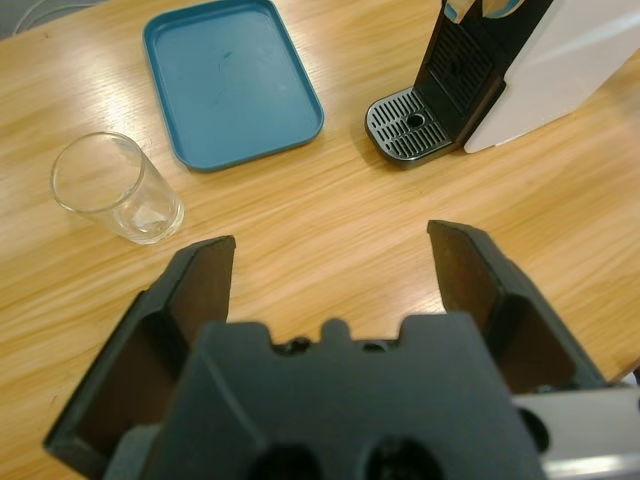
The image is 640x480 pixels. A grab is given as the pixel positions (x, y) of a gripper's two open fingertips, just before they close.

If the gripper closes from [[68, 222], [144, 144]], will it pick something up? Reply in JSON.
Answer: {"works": true}

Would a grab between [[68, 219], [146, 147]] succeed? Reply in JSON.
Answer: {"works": true}

